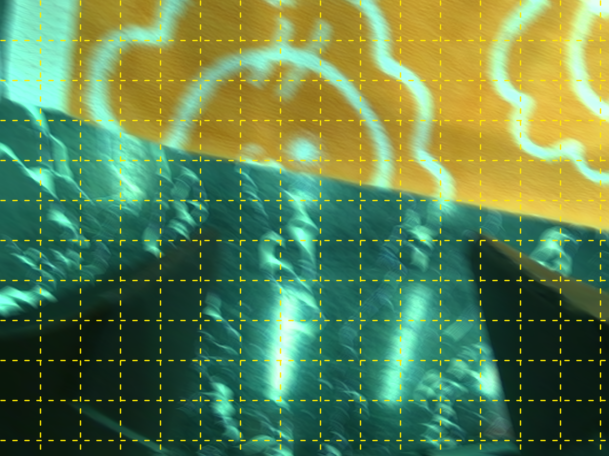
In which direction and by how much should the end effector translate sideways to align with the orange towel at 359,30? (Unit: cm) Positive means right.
+0.5
